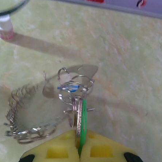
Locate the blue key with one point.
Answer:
(70,88)

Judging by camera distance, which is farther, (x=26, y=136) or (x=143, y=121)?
(x=143, y=121)

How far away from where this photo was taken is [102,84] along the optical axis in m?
0.309

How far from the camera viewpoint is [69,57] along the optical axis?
312 millimetres

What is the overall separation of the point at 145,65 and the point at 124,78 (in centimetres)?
8.6

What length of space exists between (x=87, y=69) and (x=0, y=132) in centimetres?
19.9

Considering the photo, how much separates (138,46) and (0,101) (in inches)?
13.91

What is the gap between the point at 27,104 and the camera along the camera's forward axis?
0.803 feet

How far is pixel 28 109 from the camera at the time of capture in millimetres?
241

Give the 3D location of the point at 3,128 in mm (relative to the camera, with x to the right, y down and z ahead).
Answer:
(-121, 75, 219)

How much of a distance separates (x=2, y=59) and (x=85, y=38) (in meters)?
0.192

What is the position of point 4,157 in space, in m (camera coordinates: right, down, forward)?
(-0.112, 0.112, 0.204)

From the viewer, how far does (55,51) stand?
12.11 inches

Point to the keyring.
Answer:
(31, 131)

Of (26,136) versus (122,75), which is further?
(122,75)

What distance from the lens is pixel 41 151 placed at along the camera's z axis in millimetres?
66

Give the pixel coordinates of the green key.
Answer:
(84, 114)

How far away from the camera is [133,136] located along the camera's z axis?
0.279 metres

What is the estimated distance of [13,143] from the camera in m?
0.214

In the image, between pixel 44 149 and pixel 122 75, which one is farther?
pixel 122 75
